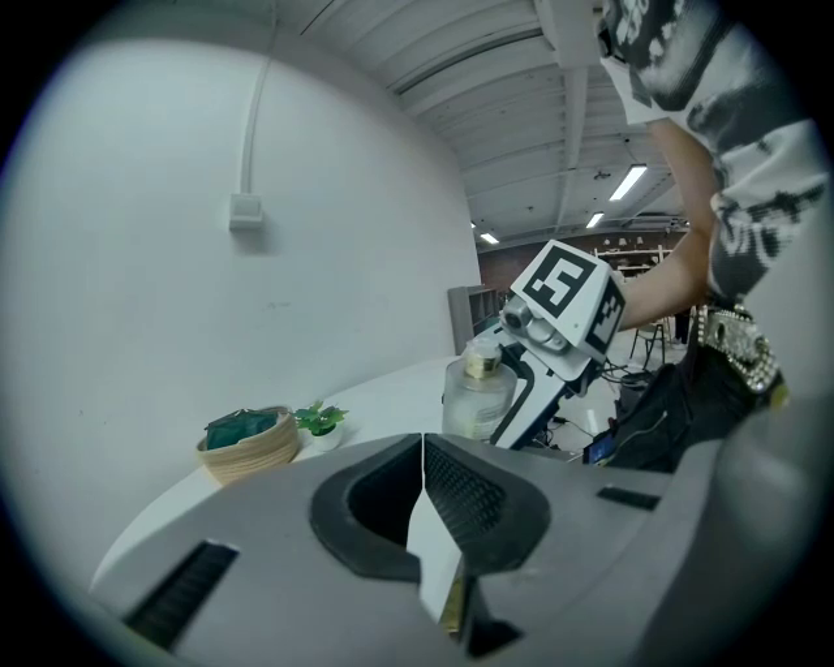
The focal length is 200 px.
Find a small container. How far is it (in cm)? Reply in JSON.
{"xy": [477, 395], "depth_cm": 15.4}
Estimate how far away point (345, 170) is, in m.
0.666
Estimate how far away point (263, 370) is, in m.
0.454
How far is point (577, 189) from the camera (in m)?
2.655
